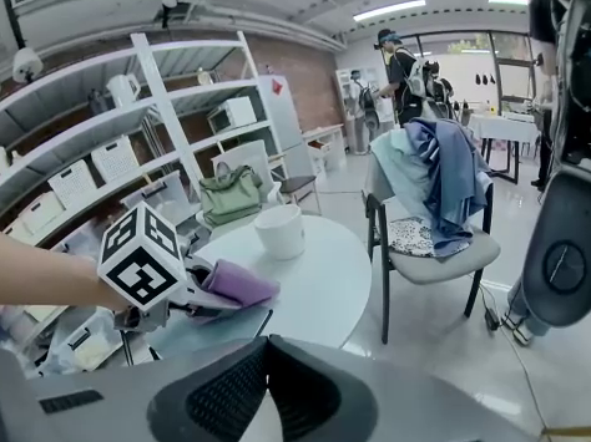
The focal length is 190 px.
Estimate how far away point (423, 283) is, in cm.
46.8
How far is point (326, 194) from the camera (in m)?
2.33
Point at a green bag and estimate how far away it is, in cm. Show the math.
Location: (231, 197)
Endpoints: (203, 201), (261, 182)
Size in the image = √((261 − 203)² + (201 − 182)²) = 61 px
Physical size ≈ 44.7 cm
Depth = focal length × physical size / size in the image = 190 × 44.7 / 61 = 139.2 cm
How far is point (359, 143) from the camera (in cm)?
363.2
